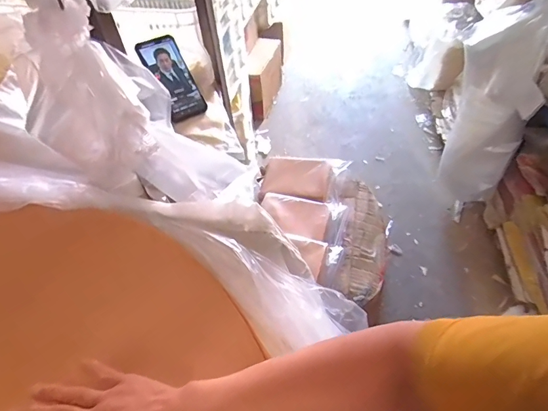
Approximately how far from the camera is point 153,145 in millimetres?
447

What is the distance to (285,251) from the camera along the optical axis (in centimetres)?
53.9

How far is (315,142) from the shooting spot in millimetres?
1633

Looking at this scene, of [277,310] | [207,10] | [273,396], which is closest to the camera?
[273,396]

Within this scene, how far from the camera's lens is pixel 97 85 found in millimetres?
382

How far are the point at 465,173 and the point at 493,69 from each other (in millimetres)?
326

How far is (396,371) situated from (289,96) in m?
1.70

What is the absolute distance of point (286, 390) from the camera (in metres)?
0.32

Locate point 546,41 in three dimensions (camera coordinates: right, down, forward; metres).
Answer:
(0.647, -0.388, 0.871)

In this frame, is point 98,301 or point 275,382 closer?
point 275,382

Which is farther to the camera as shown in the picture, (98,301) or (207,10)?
(207,10)

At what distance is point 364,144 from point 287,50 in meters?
0.73

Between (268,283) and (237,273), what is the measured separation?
0.04 m

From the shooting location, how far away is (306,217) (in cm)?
102.6

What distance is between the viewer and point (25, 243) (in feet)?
1.89

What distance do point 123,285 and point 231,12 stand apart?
909 mm

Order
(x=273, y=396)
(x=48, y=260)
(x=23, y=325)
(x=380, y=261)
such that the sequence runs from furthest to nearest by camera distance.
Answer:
(x=380, y=261) → (x=48, y=260) → (x=23, y=325) → (x=273, y=396)

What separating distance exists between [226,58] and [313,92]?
2.374 feet

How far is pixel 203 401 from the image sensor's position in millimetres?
331

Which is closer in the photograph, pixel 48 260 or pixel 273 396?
pixel 273 396

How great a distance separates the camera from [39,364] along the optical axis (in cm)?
50.2

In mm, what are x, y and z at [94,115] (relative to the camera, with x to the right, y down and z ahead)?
(-177, -89, 393)

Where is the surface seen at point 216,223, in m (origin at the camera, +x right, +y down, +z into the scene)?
(-0.076, 0.025, 0.522)
